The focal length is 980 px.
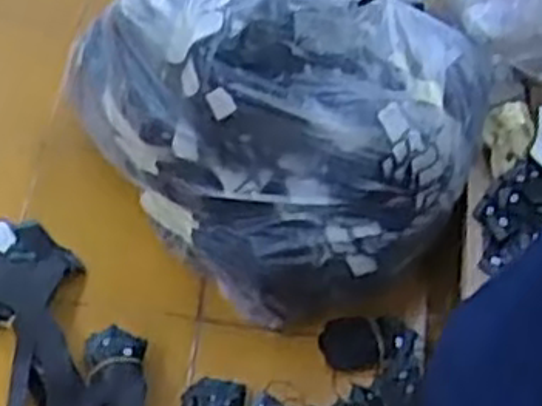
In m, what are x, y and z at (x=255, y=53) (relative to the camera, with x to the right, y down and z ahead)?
(-0.013, -0.125, 0.826)

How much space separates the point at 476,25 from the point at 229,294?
1.140 feet

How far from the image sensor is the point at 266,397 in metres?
0.88

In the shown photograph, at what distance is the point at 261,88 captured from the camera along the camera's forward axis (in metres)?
0.82

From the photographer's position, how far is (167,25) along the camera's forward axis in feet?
2.88

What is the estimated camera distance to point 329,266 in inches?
34.94

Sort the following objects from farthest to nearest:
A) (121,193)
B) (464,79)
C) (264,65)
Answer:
1. (121,193)
2. (464,79)
3. (264,65)

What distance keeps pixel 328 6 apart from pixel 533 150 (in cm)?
23.8

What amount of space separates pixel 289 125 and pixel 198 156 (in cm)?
9.3

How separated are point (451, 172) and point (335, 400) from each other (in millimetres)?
231

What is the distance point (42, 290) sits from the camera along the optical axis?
3.101 ft

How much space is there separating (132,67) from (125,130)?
61mm

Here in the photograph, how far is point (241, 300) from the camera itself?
3.106 feet

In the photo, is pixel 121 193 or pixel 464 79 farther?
pixel 121 193

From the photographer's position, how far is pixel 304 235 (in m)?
0.88

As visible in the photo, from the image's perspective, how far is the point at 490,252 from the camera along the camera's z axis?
2.944ft

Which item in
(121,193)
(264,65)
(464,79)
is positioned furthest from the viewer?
(121,193)

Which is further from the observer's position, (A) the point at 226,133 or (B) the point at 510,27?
(B) the point at 510,27

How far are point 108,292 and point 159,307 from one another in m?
0.05

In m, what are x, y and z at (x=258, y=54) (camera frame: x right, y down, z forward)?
(-0.011, -0.124, 0.826)

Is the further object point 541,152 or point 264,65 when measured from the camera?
point 541,152

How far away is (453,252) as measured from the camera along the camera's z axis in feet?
3.13

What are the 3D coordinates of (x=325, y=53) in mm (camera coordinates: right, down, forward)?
(46, -129, 857)
